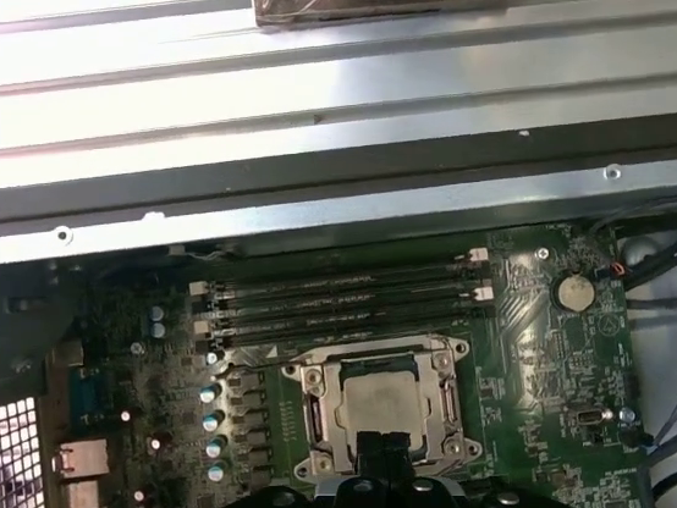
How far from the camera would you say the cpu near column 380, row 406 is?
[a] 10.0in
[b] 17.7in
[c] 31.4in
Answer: a
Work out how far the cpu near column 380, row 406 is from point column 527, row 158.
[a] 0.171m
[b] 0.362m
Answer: a
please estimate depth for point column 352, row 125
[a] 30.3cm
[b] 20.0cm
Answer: a
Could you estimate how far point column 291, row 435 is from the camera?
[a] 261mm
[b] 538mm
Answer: a
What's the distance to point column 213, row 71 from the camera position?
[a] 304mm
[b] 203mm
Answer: a
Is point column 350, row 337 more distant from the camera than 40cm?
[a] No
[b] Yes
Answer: a
